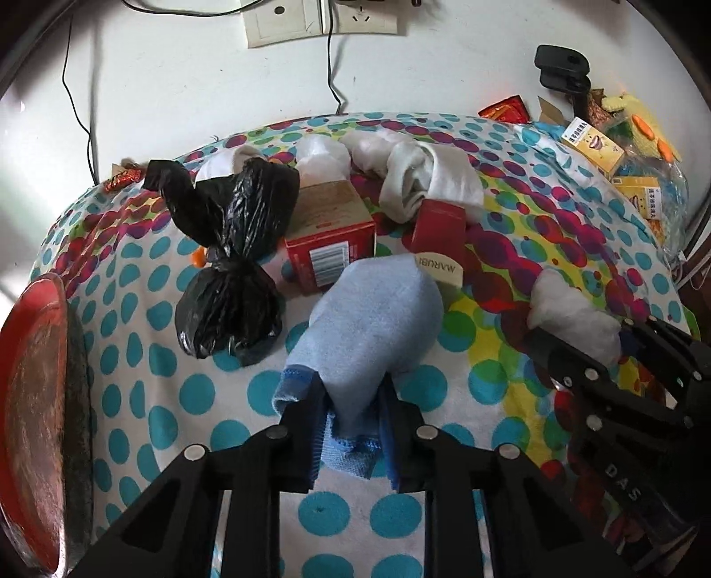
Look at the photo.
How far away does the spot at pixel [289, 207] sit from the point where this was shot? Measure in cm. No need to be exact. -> 11 centimeters
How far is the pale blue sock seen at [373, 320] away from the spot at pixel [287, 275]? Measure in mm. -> 82 millimeters
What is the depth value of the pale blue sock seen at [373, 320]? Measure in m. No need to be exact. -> 0.11 meters
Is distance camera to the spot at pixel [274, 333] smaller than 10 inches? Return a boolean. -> True
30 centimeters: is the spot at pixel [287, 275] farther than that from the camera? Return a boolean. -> False
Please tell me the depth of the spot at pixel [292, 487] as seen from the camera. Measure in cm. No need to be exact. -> 6 centimeters
